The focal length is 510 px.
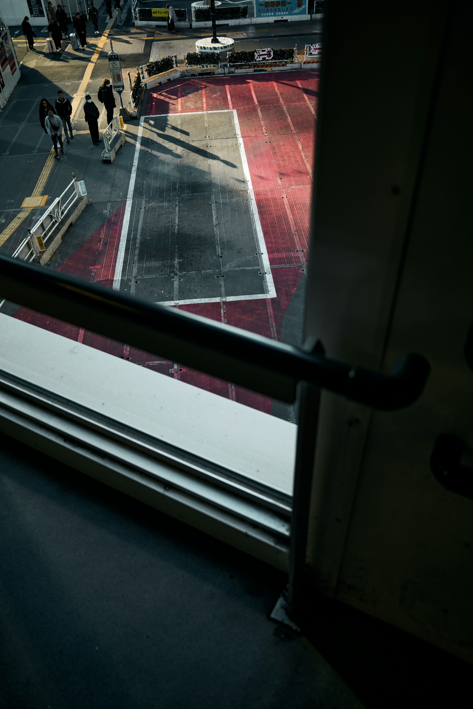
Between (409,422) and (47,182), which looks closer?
(409,422)

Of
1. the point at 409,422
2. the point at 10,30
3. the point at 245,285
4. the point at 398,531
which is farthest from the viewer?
the point at 10,30

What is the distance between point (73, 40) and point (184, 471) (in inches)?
977

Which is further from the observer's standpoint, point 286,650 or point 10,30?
point 10,30

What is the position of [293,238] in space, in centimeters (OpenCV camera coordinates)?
(133, -271, 1192)

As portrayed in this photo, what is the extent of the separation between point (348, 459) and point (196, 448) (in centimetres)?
64

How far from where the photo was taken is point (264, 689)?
145 centimetres

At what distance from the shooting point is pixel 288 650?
4.99ft

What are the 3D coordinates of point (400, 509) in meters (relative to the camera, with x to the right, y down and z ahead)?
(0.39, 0.37, 1.21)

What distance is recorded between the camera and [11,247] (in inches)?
450

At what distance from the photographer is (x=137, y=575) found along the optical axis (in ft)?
5.61

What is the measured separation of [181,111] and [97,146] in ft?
11.3

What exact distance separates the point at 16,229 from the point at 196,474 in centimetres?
1204

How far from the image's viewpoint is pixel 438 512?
3.79 feet

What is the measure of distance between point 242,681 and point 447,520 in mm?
786

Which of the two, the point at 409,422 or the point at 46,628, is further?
the point at 46,628

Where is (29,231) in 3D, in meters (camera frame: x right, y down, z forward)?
(-4.64, -2.75, 11.48)

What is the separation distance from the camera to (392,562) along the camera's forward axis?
4.39ft

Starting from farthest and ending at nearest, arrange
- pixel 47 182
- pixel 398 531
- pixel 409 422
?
pixel 47 182 > pixel 398 531 > pixel 409 422

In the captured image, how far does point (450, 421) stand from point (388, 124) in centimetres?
56

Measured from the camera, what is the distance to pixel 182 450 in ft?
5.57

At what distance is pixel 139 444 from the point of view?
5.72 feet

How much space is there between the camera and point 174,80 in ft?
63.5
